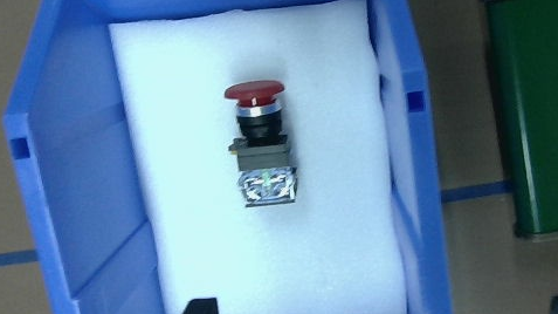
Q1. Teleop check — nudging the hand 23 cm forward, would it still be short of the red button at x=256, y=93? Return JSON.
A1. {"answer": false}

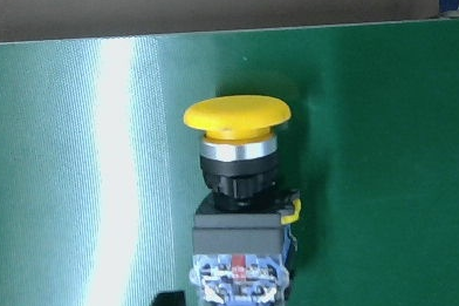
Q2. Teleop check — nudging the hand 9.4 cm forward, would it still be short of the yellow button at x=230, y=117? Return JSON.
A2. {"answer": false}

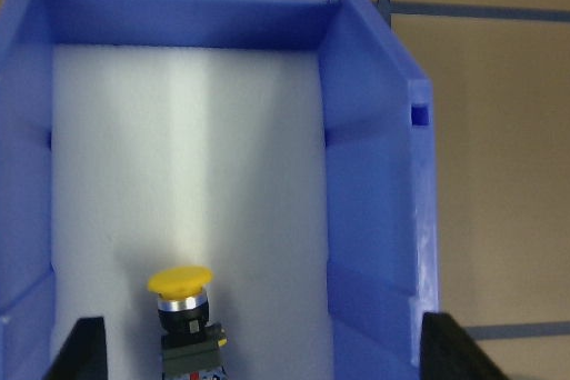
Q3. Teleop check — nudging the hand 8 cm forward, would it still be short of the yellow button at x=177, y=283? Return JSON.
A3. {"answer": true}

